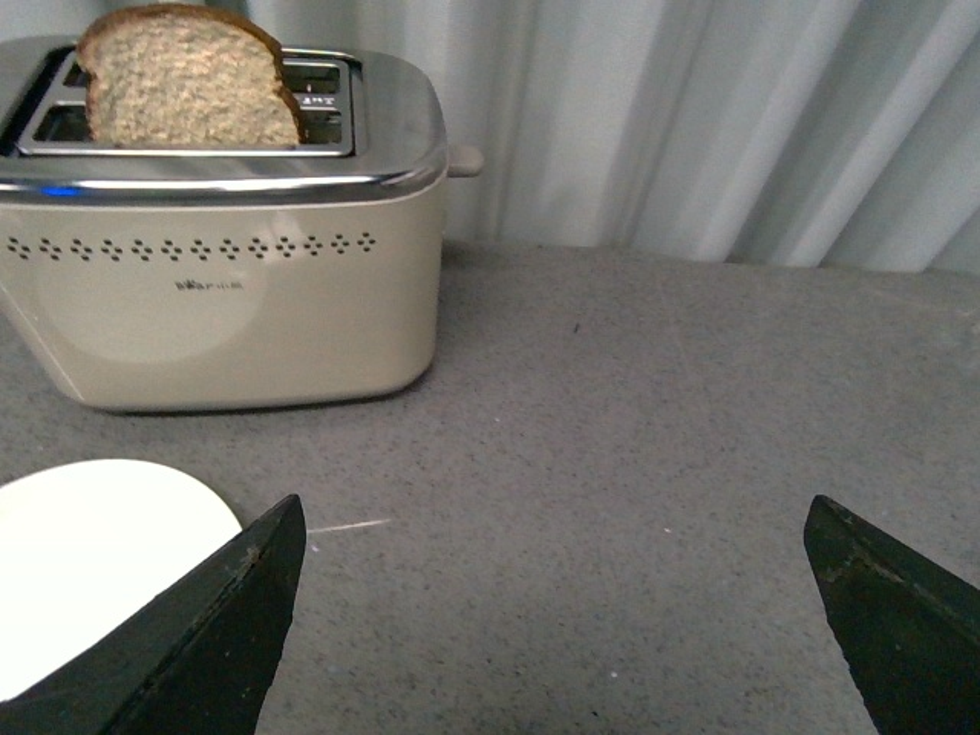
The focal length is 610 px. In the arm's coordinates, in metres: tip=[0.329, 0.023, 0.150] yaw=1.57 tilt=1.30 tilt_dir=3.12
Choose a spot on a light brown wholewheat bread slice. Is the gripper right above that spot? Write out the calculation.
Light brown wholewheat bread slice: pixel (186, 75)
Going straight down, the gripper lands: below the picture
Offset right in the picture: about -0.155 m
Offset up in the picture: about 0.250 m
Picture right, in the arm's axes = (cos(yaw), sin(yaw)) = (cos(1.57), sin(1.57)) = (0.001, 1.000)
Picture up, in the arm's axes = (-sin(yaw), cos(yaw)) = (-1.000, 0.001)
Move = offset right * picture right + offset up * picture up = -0.155 * (0.001, 1.000) + 0.250 * (-1.000, 0.001) = (-0.250, -0.155) m
New position = tip + move = (0.329, 0.023) + (-0.250, -0.155) = (0.079, -0.132) m
Length of the move = sqrt((-0.250)^2 + (-0.155)^2) = 0.294 m
Lined up (within 0.02 m)? 0.294 >= 0.02, so no
